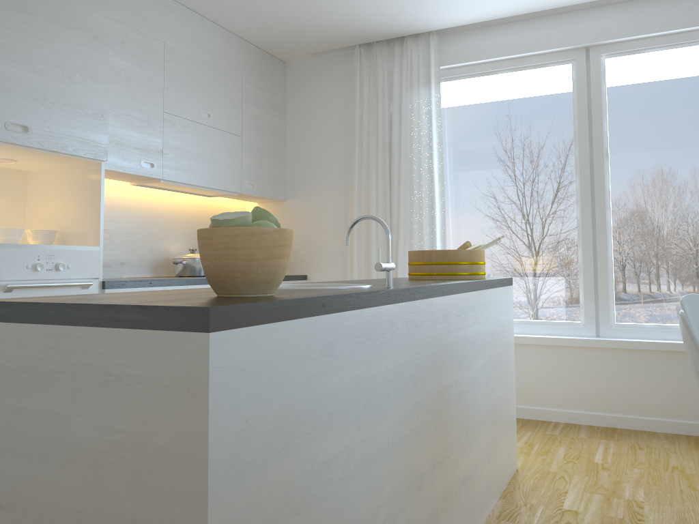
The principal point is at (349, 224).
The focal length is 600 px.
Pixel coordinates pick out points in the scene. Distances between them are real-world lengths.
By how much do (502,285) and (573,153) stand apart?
163 centimetres

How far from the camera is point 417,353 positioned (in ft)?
5.79

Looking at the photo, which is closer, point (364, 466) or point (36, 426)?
point (36, 426)

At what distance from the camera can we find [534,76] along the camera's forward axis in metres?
4.21

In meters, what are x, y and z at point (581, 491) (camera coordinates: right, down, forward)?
(1.04, 1.20, 2.70)

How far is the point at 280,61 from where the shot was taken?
4930mm

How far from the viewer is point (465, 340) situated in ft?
7.36

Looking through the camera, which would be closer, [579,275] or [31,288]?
[31,288]

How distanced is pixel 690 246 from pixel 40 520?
3.77m

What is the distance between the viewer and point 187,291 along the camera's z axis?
1.55 metres

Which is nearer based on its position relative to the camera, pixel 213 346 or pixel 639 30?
pixel 213 346

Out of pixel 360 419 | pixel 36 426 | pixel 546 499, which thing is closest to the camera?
pixel 36 426

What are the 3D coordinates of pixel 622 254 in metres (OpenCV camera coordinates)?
(1.76, 0.19, 3.89)

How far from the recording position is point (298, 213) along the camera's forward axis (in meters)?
4.86

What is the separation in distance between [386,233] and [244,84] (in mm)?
3030

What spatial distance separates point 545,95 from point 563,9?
22.4 inches

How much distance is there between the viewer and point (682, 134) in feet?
12.4

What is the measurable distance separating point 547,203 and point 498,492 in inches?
82.6

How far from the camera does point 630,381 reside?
12.3ft

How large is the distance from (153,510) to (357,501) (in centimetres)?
56

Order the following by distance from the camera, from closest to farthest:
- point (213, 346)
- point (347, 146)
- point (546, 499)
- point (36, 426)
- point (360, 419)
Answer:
1. point (213, 346)
2. point (36, 426)
3. point (360, 419)
4. point (546, 499)
5. point (347, 146)

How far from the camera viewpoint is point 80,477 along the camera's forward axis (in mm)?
1030

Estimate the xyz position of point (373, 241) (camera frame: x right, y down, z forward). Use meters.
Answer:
(0.18, 0.13, 4.46)
